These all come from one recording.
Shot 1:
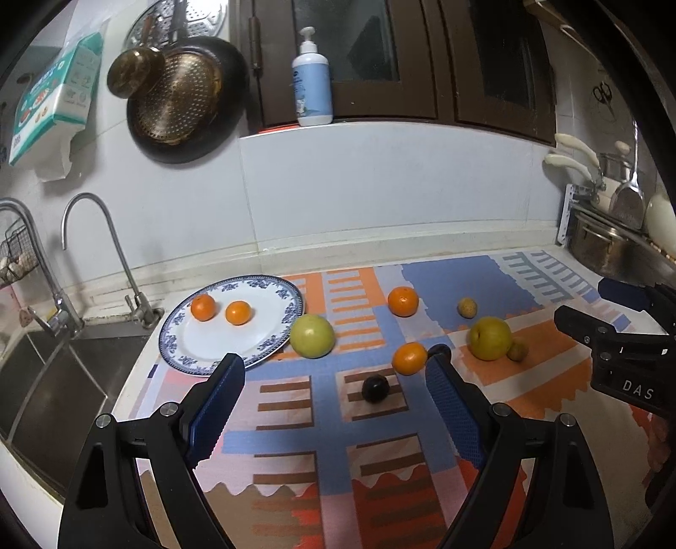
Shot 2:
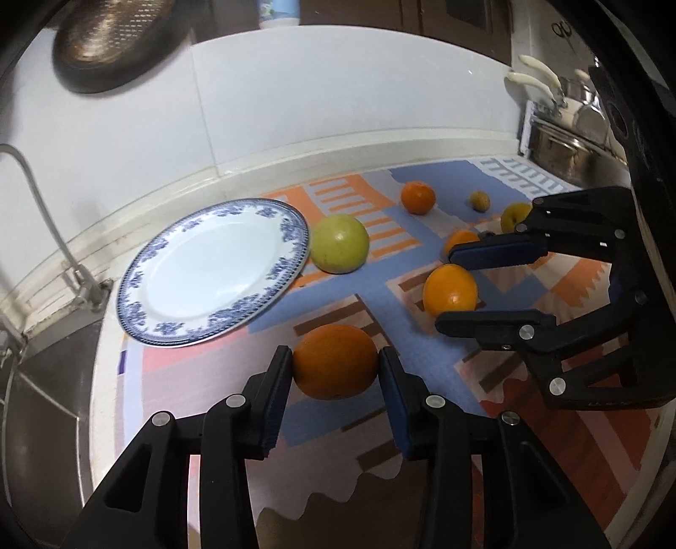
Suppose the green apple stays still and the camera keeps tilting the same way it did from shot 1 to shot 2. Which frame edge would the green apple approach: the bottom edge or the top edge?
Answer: the top edge
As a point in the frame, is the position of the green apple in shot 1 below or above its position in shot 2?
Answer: below
